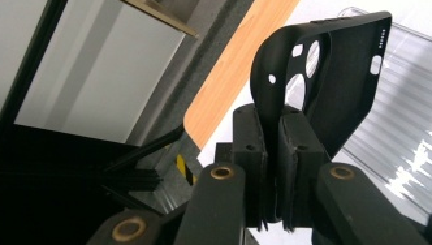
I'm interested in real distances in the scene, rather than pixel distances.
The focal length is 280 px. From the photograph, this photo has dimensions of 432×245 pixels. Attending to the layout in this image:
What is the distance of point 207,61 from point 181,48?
0.178 metres

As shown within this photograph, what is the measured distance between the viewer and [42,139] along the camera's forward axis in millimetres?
1109

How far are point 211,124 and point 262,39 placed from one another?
0.485 ft

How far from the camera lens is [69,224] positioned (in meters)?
1.142

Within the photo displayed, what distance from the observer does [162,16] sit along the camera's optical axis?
4.414 ft

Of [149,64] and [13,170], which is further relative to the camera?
[149,64]

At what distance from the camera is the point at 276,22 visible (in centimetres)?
38.8

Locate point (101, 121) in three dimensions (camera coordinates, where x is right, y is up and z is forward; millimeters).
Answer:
(-578, 5, 1489)

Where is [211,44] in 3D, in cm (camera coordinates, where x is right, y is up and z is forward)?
(-2.1, 39.3, 142.1)

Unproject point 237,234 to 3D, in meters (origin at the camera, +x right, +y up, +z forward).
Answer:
(0.004, -0.021, 0.054)

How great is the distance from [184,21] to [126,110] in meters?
0.595

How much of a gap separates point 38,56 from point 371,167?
97.3 cm

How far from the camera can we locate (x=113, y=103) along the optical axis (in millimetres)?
1465

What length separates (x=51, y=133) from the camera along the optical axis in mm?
1119

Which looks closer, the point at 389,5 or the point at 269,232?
the point at 389,5

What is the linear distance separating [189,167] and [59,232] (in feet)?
1.832

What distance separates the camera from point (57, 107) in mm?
1330

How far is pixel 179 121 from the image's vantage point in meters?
1.480

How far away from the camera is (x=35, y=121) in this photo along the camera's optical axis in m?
1.319

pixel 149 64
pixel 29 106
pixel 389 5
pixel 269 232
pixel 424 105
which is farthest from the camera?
pixel 149 64

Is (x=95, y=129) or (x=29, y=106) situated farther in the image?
(x=95, y=129)

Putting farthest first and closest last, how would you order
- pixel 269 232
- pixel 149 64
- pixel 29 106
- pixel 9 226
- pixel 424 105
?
1. pixel 149 64
2. pixel 29 106
3. pixel 9 226
4. pixel 269 232
5. pixel 424 105

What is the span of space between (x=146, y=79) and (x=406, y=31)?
1351 millimetres
